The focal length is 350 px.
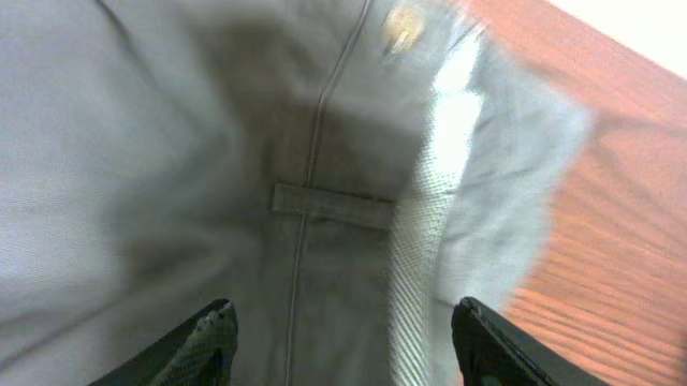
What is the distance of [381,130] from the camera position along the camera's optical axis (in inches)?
6.78

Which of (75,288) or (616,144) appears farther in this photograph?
(616,144)

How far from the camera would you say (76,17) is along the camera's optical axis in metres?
0.139

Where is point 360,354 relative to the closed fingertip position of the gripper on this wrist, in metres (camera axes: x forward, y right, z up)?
(0.048, 0.007, -0.032)

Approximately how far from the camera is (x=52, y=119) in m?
0.128

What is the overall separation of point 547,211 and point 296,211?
14.3cm

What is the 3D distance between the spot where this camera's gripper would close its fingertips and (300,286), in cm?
5.1

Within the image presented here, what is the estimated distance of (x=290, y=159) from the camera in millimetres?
154

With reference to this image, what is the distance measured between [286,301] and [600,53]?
276mm

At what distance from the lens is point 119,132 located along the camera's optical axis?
13.4cm

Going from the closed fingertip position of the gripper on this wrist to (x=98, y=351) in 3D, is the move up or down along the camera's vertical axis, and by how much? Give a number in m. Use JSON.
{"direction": "down", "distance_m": 0.019}

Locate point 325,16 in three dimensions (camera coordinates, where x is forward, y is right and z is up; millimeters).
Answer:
(176, -10, 90)

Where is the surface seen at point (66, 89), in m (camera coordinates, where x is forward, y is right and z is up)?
(0.132, -0.107, 0.040)

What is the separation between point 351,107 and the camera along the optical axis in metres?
0.169

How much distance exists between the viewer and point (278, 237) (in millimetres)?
145

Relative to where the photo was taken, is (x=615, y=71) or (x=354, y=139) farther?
(x=615, y=71)

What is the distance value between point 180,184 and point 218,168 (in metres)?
0.016

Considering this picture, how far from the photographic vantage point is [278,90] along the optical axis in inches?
6.29

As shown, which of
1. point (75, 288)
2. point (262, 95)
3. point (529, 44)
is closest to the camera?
point (75, 288)

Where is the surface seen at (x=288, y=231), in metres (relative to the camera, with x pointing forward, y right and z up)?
(0.147, -0.024, -0.016)

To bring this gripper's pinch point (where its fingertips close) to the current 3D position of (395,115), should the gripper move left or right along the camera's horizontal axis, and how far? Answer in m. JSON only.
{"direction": "right", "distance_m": 0.026}

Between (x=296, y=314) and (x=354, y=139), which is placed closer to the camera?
(x=296, y=314)

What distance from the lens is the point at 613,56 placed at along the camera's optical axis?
0.254m

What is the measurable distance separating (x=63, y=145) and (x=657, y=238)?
32.1 centimetres

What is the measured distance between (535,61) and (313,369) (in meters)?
0.223

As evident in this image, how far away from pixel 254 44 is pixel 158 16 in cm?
4.1

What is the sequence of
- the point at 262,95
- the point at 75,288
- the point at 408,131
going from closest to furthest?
the point at 75,288 → the point at 262,95 → the point at 408,131
